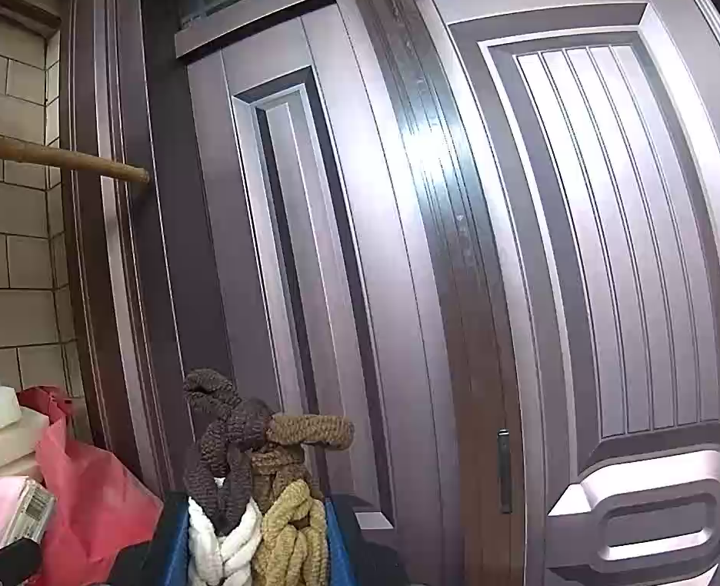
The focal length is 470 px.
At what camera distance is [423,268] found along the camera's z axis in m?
0.899

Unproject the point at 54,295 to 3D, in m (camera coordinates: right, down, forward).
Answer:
(-0.744, -0.021, 1.000)

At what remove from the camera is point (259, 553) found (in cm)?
9.8

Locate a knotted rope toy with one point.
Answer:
(256,540)

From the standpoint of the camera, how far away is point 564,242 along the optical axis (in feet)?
2.852

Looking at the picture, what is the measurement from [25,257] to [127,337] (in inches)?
14.64

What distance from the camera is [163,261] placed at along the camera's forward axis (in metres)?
0.898

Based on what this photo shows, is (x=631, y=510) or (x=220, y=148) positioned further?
(x=220, y=148)

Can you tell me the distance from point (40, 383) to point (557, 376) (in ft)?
3.684

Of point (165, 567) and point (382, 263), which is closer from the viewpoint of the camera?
point (165, 567)

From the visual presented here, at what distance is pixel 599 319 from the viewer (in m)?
0.841

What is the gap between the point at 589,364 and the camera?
842 mm

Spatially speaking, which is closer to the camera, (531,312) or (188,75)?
(531,312)

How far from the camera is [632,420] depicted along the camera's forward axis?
31.69 inches

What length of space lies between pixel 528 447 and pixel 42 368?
3.572ft

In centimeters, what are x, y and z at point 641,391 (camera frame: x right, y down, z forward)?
(56.5, 15.8, 80.5)

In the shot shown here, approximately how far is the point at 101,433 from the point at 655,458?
3.840 ft

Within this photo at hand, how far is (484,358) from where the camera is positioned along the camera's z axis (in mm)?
765
